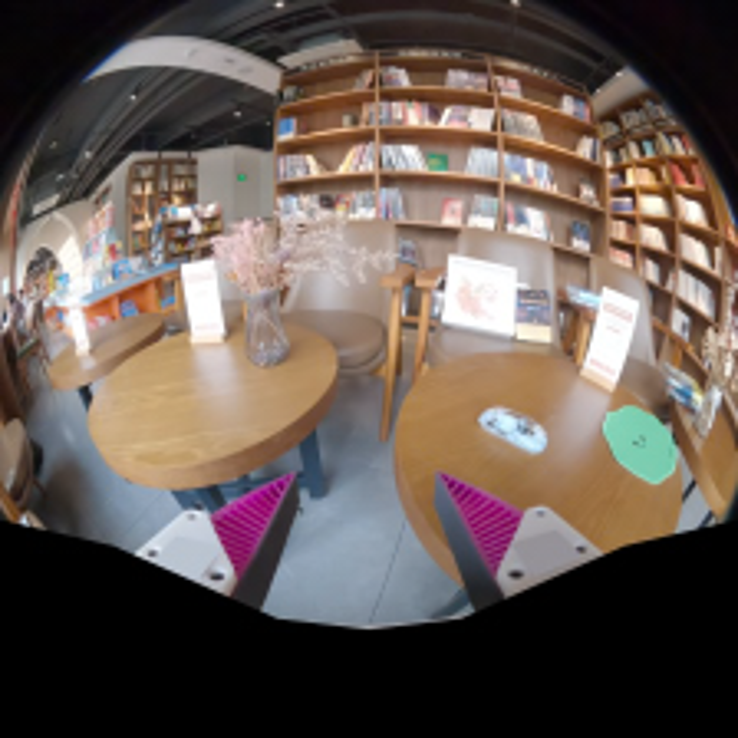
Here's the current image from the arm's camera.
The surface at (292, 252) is 21.8 cm above the table.
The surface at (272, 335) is 5.8 cm above the table.
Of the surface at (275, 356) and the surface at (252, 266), the surface at (252, 266) is higher.
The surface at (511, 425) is 1.6 cm above the table.
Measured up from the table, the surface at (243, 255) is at 22.1 cm.
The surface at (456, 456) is 0.0 cm above the table.
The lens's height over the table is 26.7 cm.
